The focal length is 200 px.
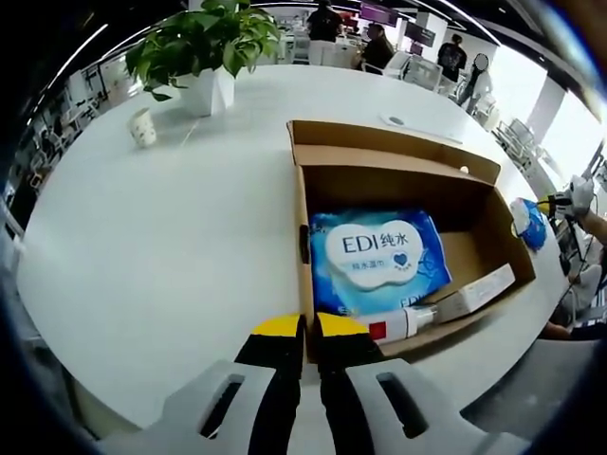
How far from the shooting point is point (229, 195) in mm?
260

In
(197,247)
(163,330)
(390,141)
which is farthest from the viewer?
(390,141)

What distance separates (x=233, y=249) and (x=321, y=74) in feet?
2.516

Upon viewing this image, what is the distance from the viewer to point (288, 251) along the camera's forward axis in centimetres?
22.3

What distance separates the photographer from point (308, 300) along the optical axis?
11.0cm

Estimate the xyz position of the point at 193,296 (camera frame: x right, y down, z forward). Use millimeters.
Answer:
(-128, 77, 183)

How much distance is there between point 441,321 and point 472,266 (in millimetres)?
135

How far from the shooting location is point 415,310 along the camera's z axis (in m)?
0.151

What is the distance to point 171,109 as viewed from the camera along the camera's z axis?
0.438m

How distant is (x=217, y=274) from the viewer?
0.200 meters

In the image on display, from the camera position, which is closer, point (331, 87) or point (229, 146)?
point (229, 146)

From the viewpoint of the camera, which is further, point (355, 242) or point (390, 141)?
point (390, 141)

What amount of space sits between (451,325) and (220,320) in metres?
0.227

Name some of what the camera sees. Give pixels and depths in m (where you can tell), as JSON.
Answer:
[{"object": "small cup", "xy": [142, 125]}, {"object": "tube", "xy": [403, 325], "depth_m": 0.141}, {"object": "potted plant", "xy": [211, 47]}, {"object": "long white carton", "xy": [472, 294], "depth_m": 0.138}, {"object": "blue wet wipes pack", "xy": [377, 258], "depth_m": 0.189}]

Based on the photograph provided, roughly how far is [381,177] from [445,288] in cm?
16.1

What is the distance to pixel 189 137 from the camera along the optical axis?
0.339m

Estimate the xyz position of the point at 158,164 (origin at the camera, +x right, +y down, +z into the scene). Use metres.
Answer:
(-0.292, -0.120, 0.293)

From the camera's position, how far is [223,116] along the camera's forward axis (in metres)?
0.389
